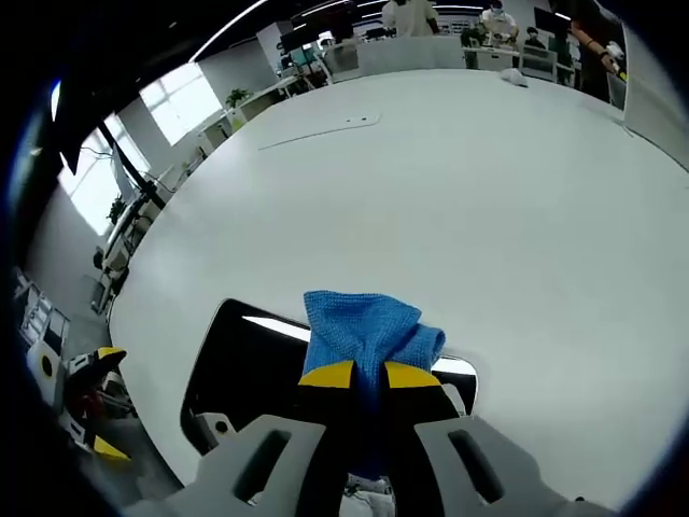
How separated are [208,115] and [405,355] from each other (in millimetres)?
5388

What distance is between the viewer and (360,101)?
0.443m

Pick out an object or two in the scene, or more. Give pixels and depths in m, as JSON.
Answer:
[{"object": "crumpled blue microfibre cleaning cloth", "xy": [368, 329], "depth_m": 0.109}]

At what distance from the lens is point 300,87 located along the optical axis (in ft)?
9.462

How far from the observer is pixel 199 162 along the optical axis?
3.308 m

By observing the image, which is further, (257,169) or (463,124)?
(257,169)

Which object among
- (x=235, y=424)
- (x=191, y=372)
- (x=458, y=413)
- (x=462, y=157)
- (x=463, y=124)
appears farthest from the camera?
(x=463, y=124)

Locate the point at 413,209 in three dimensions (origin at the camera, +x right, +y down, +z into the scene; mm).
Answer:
(50, -46, 191)

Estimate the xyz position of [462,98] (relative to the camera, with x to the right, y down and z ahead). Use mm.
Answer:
(216, -336, 336)

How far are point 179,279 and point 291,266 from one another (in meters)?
0.203

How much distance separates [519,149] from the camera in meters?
0.205

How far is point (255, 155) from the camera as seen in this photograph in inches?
16.36

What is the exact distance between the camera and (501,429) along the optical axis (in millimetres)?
81

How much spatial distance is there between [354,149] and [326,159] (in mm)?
42

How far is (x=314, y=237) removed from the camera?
0.676 feet

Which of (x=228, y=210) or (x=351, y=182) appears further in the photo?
(x=228, y=210)

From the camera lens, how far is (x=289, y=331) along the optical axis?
0.154 m

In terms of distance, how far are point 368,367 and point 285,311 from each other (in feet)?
0.306
